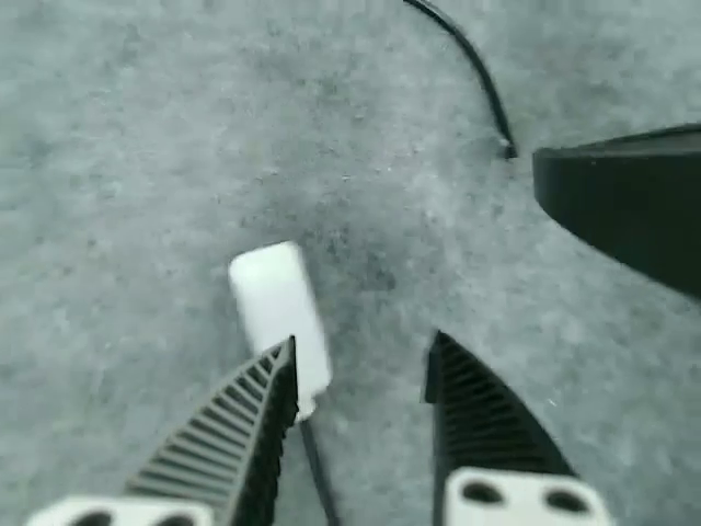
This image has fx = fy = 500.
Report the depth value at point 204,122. 16.4 centimetres
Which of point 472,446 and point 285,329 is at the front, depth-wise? point 472,446
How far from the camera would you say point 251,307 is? 15.6 centimetres
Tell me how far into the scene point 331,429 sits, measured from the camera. 17.5 centimetres
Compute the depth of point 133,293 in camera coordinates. 16.0 centimetres
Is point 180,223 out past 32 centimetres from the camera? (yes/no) no
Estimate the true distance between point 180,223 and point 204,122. 3.4 centimetres
